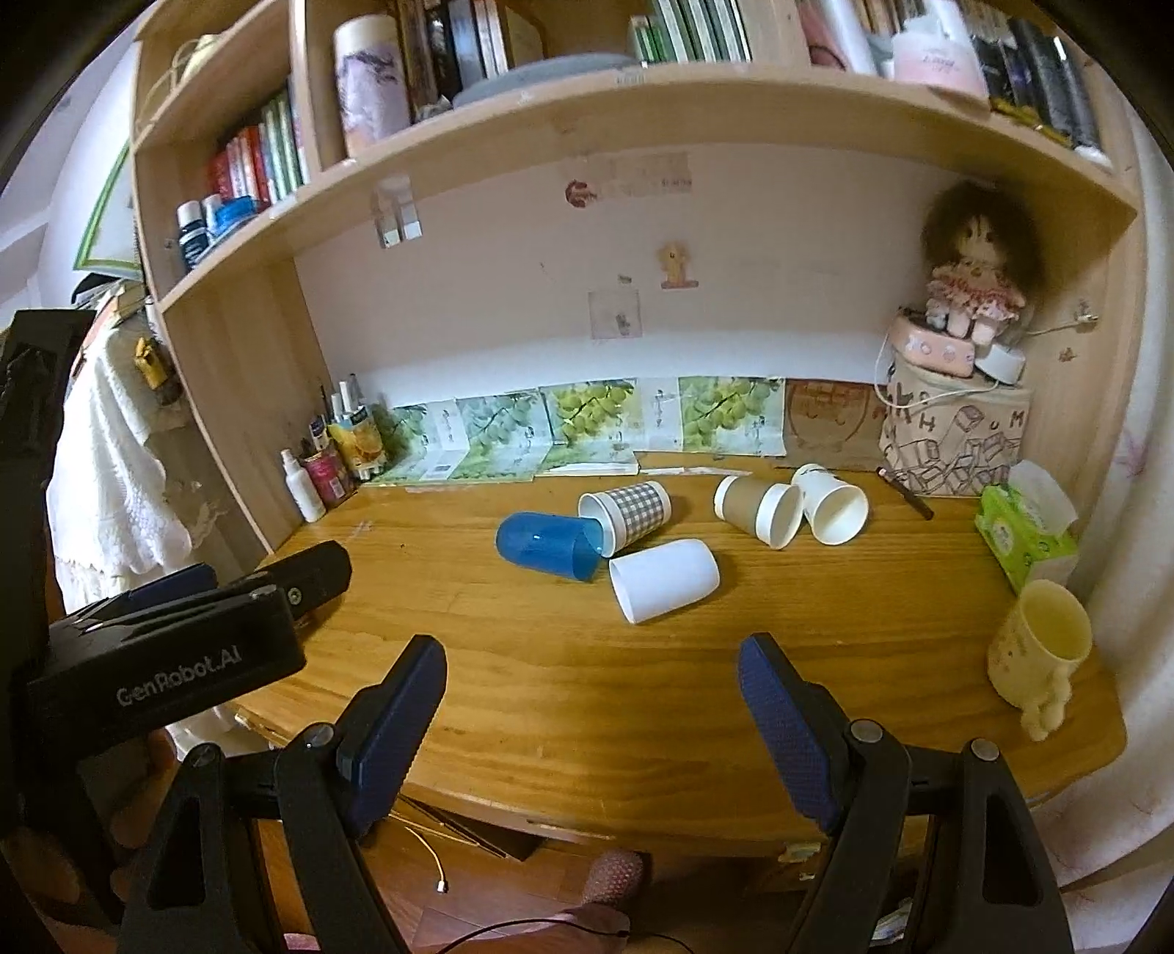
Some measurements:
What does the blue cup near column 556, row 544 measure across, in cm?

5.9 centimeters.

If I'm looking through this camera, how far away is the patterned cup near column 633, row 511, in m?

0.479 meters.

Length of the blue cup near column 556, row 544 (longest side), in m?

0.110 meters.

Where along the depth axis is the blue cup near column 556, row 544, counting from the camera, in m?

0.451 meters.

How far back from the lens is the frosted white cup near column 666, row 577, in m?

0.399 meters.

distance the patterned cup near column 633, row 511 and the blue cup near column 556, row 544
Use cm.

9.0 centimeters.

